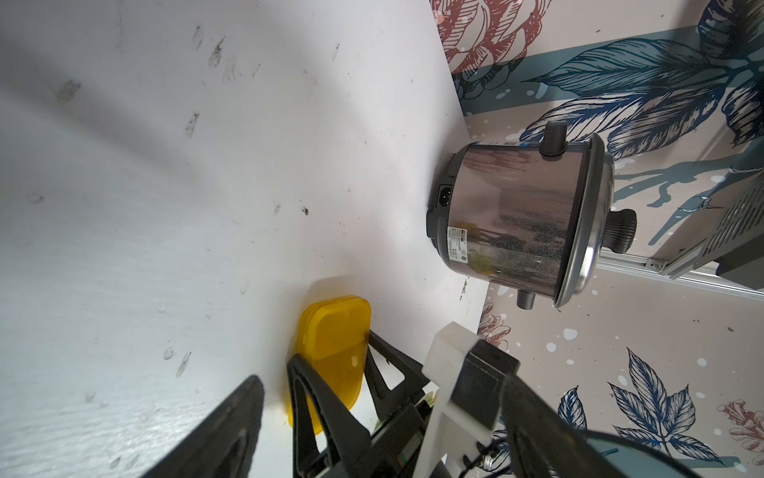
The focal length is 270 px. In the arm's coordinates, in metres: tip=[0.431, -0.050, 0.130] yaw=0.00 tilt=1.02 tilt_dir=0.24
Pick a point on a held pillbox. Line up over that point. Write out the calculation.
Held pillbox: pixel (330, 335)
Where the gripper would land: (215, 299)
Offset right in the image ≈ 0.069 m
Offset up in the image ≈ -0.055 m
Image right, in the arm's axes = (cos(yaw), sin(yaw)) = (cos(0.00), sin(0.00)) = (1.000, 0.000)
Image up, in the arm's axes = (-sin(yaw), cos(yaw)) = (0.000, 1.000)
Move = offset right × image right + offset up × image up = 0.069 × (1.000, 0.000) + (-0.055) × (0.000, 1.000) = (0.069, -0.055) m
Target = tip + move = (0.431, -0.050) + (0.069, -0.055) = (0.500, -0.105) m
Distance to move = √(0.069² + (-0.055)²) = 0.088 m
Lined up before the move (within 0.02 m)? 0.088 ≥ 0.02, so no
